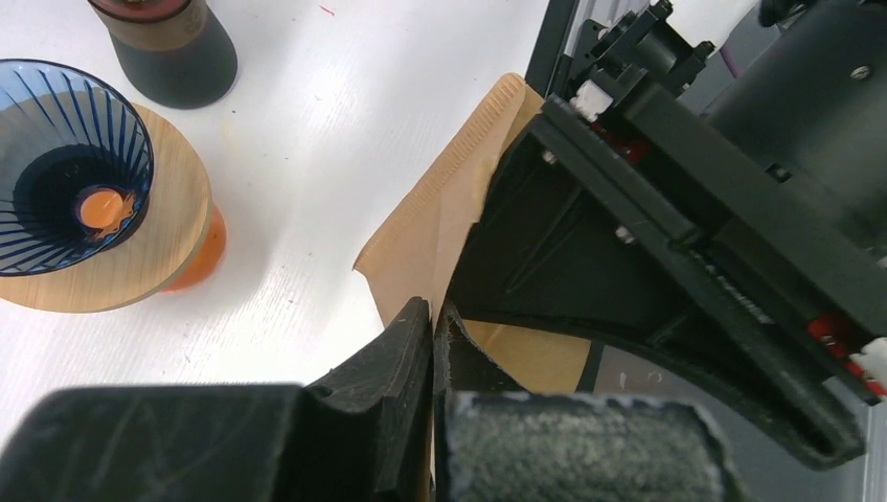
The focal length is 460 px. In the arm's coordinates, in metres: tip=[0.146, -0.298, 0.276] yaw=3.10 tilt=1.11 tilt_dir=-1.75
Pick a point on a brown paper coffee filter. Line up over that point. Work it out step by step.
Brown paper coffee filter: at (408, 258)
Going straight down, the gripper lands at: (369, 332)
Offset right in the image ≈ -0.007 m (measured parallel to the ground, though from here the point appears right of the landing spot)
Offset up in the image ≈ 0.018 m
Image right, in the arm's axes = (cos(yaw), sin(yaw)) = (cos(3.10), sin(3.10)) = (-0.999, 0.042)
Image up, in the arm's axes = (-sin(yaw), cos(yaw)) = (-0.042, -0.999)
Move = offset right · image right + offset up · image up = -0.007 · (-0.999, 0.042) + 0.018 · (-0.042, -0.999) = (0.006, -0.018) m
Target = tip + move = (0.146, -0.298) + (0.006, -0.018) = (0.152, -0.316) m
Distance to move = √(0.006² + (-0.018)²) = 0.019 m
Lined up before the move (within 0.02 m)? 0.019 < 0.02, so yes
